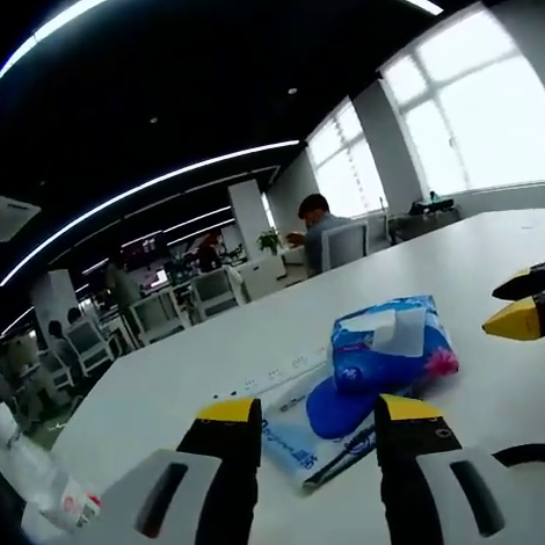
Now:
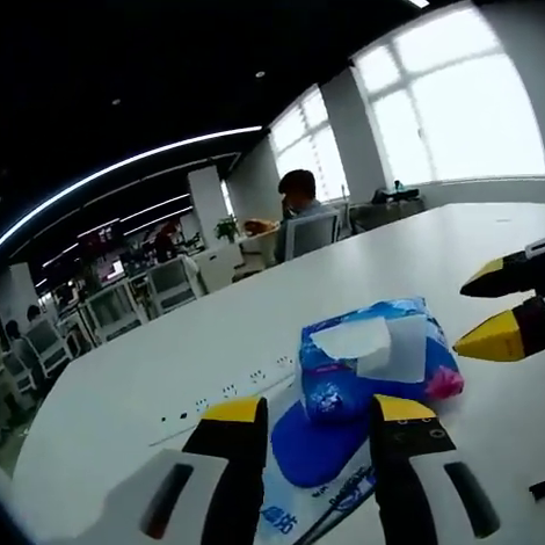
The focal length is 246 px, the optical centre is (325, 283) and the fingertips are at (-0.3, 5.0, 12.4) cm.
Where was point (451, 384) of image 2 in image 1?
[448, 362]
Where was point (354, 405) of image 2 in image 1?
[370, 375]
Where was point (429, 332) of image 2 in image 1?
[428, 321]
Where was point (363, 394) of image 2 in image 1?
[377, 367]
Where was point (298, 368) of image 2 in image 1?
[330, 348]
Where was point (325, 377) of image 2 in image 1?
[350, 354]
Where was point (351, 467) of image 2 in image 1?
[365, 423]
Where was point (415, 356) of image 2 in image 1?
[416, 339]
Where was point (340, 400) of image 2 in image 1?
[360, 371]
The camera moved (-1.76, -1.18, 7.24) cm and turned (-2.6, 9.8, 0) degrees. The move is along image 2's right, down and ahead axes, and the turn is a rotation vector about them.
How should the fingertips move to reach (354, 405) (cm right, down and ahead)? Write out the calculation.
Same point in image 1: (370, 375)
Lens distortion: too large to triangulate
Depth by eye ≈ 17.6 cm
Right of the camera ≈ 2.3 cm
Down from the camera ≈ 9.6 cm
From the fingertips = (right, down, depth) - fingertips = (2.3, 9.6, 17.6) - (-0.3, 5.0, 12.4) = (2.6, 4.6, 5.2) cm
Between the fingers? no
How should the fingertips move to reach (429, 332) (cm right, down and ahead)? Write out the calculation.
Same point in image 1: (428, 321)
Lens distortion: small
Corrected for the turn = (428, 321) rotated by (2.6, -9.8, 0) degrees = (381, 308)
Shift in x = 381 - 429 = -48 px
Pixels from centre = 381 - 325 = 56 px
Depth = (focal length * move right - pixels from centre * move ahead) / shift = (246 * (-1.76) - 56 * 7.24) / (-48) = (-432.96 - 405.44) / (-48) = -838.4 / (-48) = 17.5 cm
Right of the camera ≈ 8.0 cm
Down from the camera ≈ 3.7 cm
From the fingertips = (right, down, depth) - fingertips = (8.0, 3.7, 17.5) - (-0.3, 5.0, 12.4) = (8.3, -1.3, 5.1) cm
Between the fingers? no
